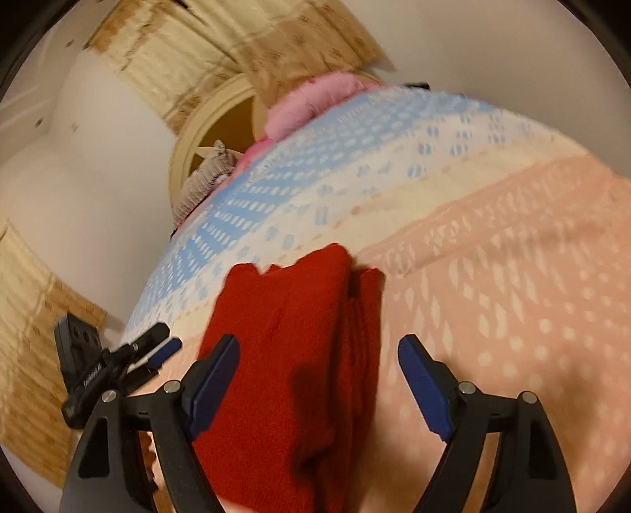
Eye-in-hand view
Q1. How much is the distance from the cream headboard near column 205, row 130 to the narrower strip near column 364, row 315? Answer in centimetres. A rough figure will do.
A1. I'd say 176cm.

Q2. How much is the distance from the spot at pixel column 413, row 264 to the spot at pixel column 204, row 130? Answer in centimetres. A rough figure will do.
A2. I'd say 176cm.

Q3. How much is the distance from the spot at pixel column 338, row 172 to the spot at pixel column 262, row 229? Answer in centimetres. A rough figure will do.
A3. I'd say 18cm.

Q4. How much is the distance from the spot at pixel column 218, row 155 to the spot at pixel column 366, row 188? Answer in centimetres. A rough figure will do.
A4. I'd say 148cm.

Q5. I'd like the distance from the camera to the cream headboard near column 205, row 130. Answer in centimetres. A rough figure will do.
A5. The cream headboard near column 205, row 130 sits about 136cm away.

